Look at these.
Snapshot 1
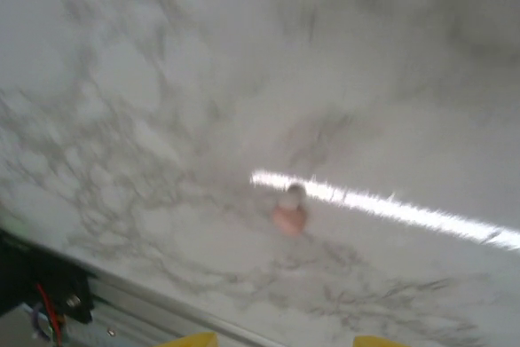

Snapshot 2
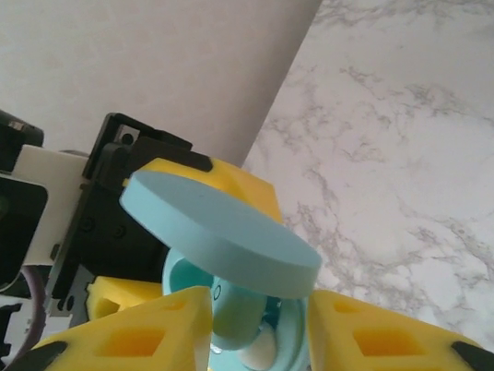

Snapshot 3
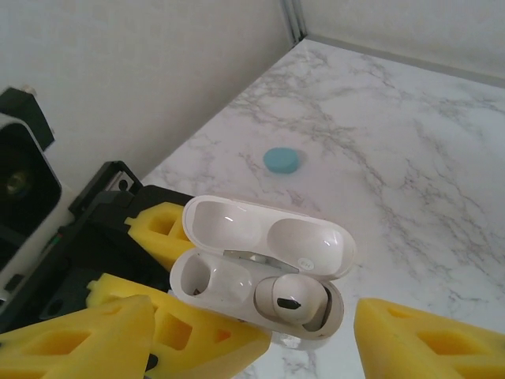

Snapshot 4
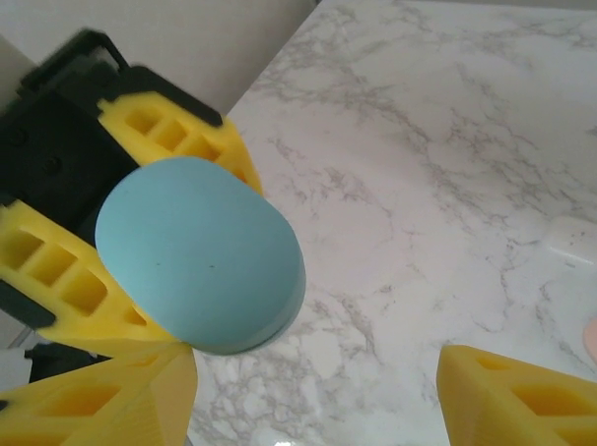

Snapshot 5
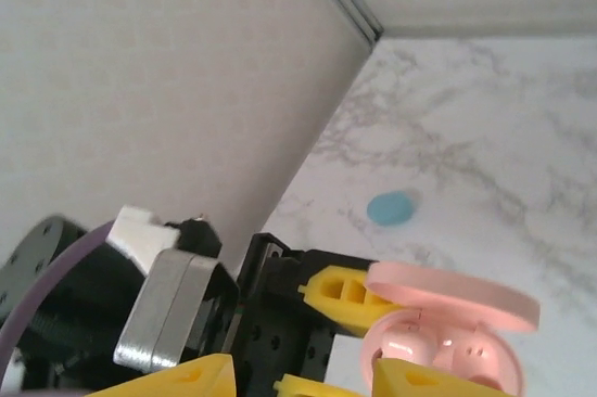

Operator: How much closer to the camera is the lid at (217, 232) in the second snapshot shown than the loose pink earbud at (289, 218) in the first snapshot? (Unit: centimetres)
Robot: 12.4
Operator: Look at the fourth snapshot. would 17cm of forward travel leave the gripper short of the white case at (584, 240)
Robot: Yes.
